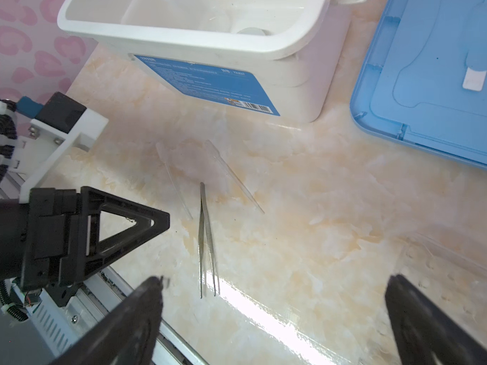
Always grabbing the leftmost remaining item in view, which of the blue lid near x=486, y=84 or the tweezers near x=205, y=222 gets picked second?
the blue lid

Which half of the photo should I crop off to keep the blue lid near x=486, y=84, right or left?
left

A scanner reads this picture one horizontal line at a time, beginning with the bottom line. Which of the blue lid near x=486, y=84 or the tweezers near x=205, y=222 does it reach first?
the tweezers

